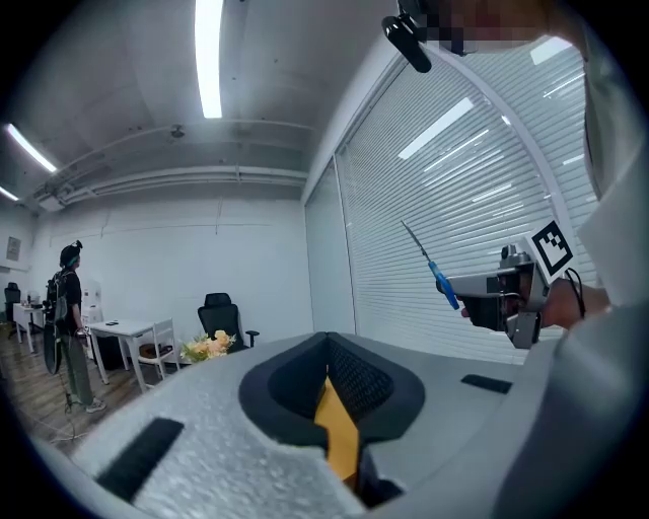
Which sits further from the lens, the surface at (208,178) or the surface at (341,276)? Answer: The surface at (208,178).
How much is the distance from the surface at (319,145) to the surface at (318,324)? Answer: Approx. 2.24 m.
In this image, which is closer: the surface at (341,230) or the surface at (318,324)? Answer: The surface at (341,230).
Distance between the surface at (208,178) and the surface at (226,245) please Answer: Approx. 1.01 m.
